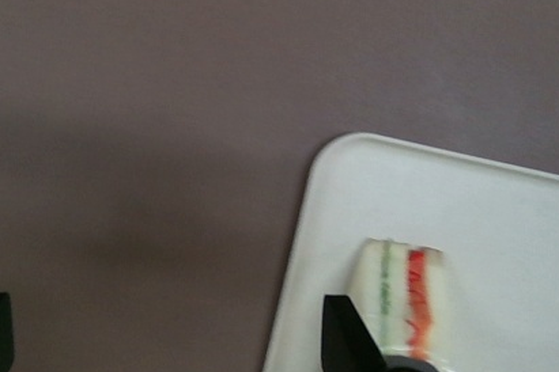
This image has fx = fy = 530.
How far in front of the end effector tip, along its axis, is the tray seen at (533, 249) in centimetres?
16.6 centimetres
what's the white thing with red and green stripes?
It looks like a sandwich, or a model of one.
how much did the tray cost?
can't tell from the photo
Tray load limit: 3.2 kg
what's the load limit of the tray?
3.2 kg
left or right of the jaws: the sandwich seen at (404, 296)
right
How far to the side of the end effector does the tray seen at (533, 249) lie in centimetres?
22.1 centimetres to the right
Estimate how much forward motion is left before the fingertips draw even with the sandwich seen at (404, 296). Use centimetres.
14.3 centimetres
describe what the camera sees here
A white tray with rounded corners sits on a brownish surface, holding what looks like a layered sandwich with green and red filling, with dark gripper parts at the bottom edge.
